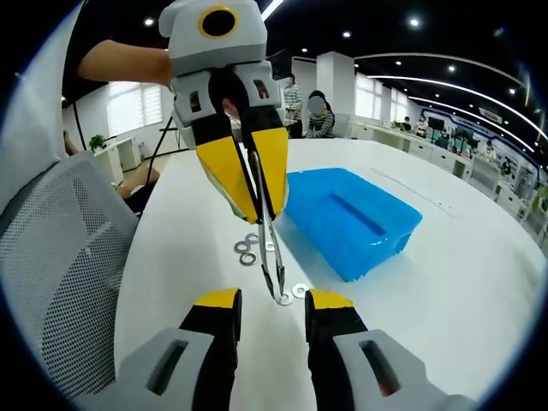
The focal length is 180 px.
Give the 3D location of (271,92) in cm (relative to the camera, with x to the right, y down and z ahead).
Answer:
(-0.2, -8.0, 10.6)

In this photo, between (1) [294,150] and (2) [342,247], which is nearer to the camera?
(2) [342,247]

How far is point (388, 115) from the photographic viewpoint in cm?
460.9

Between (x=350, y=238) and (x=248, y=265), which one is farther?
(x=248, y=265)

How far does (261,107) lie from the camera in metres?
0.101

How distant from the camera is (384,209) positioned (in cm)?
21.3

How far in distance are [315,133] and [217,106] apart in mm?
2220

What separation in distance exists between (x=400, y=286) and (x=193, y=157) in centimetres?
63.8

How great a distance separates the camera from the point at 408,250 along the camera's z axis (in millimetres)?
185

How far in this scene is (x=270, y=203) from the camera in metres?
0.089

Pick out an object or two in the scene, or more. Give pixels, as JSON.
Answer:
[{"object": "tweezers", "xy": [268, 248]}]

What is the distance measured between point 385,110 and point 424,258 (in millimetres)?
6485

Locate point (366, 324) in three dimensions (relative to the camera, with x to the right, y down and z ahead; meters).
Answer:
(0.077, 0.096, 0.114)

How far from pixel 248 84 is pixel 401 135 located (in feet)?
10.555

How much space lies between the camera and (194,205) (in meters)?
0.280

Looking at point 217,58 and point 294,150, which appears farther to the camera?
point 294,150

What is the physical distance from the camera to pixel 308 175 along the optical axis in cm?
26.5

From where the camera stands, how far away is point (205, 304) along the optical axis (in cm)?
8.4
